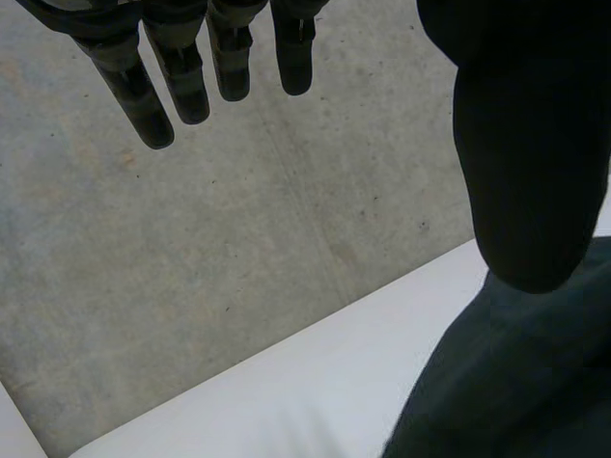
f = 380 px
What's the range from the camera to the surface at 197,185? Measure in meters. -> 0.655 m
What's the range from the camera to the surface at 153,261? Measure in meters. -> 0.642 m
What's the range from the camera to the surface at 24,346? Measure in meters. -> 0.596 m
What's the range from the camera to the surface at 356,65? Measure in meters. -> 0.720 m
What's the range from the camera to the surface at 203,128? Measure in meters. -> 0.654 m
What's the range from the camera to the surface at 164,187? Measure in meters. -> 0.641 m
